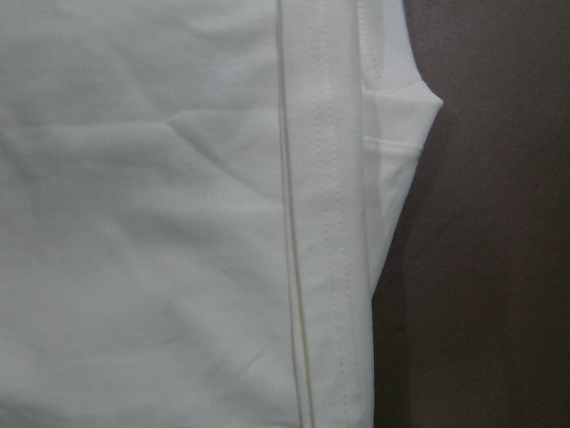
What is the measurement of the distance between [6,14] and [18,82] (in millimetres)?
34

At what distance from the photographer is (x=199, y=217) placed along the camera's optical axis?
0.599 feet

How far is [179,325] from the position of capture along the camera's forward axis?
0.588ft

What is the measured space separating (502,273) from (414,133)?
72 mm

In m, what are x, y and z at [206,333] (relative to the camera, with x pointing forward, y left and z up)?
(0.179, 0.035, -0.052)

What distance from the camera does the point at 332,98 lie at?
0.593 ft

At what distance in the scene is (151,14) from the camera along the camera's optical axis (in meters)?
0.189

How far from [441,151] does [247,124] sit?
87mm

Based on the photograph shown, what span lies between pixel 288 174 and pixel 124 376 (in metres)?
0.113

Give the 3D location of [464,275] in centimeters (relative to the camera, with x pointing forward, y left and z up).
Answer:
(17.9, -7.8, -2.8)

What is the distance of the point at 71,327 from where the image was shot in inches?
7.10

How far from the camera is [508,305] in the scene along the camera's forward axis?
178 mm

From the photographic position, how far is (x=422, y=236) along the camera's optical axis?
0.596 feet

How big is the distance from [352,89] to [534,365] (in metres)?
0.142

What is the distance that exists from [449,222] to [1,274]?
20.0 centimetres

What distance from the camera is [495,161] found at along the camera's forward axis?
0.182 metres

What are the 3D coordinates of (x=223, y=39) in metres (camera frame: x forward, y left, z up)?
(0.187, 0.029, 0.079)

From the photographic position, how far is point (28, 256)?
183 mm
